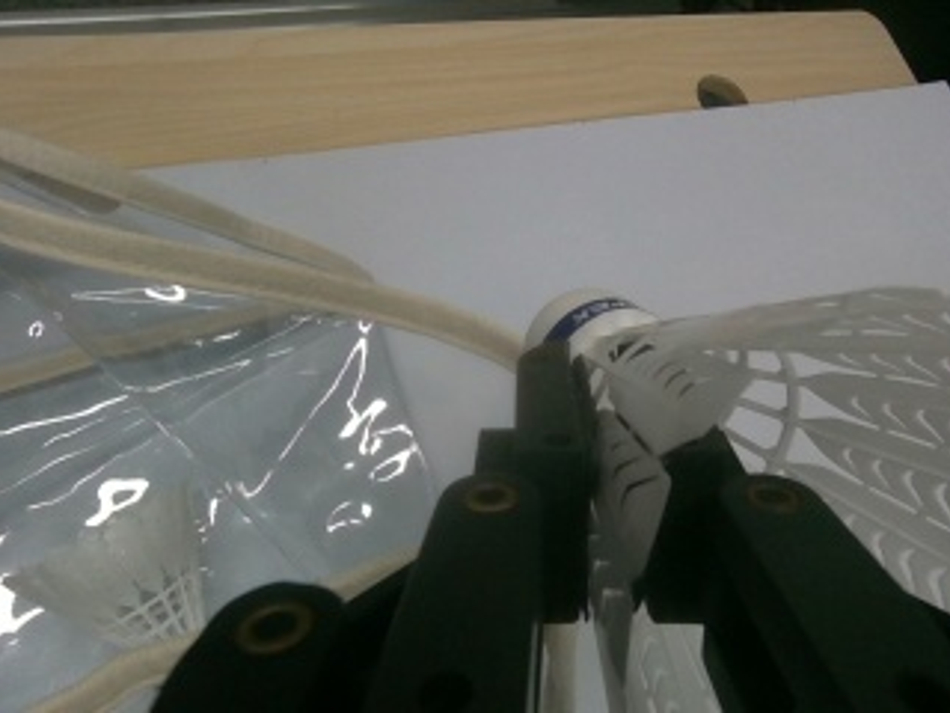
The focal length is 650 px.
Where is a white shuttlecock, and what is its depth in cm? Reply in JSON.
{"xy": [117, 580], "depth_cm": 25.3}
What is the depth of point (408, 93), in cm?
40.7
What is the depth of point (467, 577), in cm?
6.0
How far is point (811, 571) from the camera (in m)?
0.060
